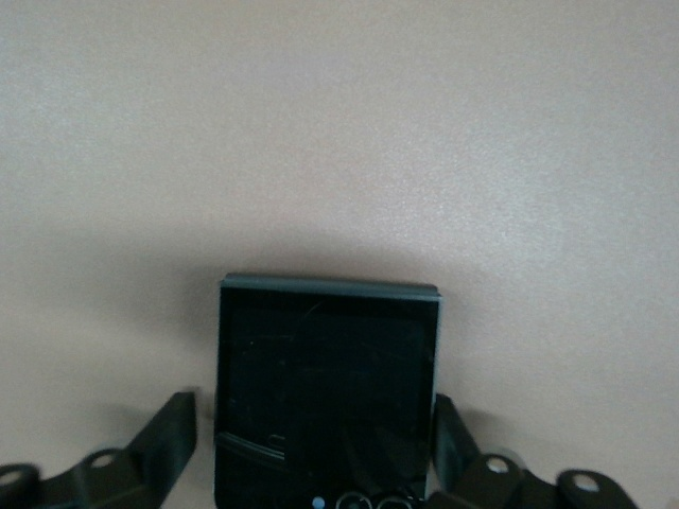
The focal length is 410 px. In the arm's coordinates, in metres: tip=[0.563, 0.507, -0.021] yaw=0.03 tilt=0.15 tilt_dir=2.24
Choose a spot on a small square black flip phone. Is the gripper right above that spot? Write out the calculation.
Small square black flip phone: pixel (328, 389)
Spot straight below the gripper: (315, 405)
Offset right in the picture ≈ 0.010 m
Offset up in the picture ≈ 0.018 m
Picture right, in the arm's axes = (cos(yaw), sin(yaw)) = (cos(0.03), sin(0.03)) = (1.000, 0.030)
Picture up, in the arm's axes = (-sin(yaw), cos(yaw)) = (-0.030, 1.000)
Move = offset right × picture right + offset up × picture up = 0.010 × (1.000, 0.030) + 0.018 × (-0.030, 1.000) = (0.009, 0.018) m
New position = tip + move = (0.563, 0.507) + (0.009, 0.018) = (0.572, 0.525) m
Length of the move = √(0.009² + 0.018²) = 0.02012 m
Lined up (within 0.02 m)? 0.02012 ≥ 0.02, so no
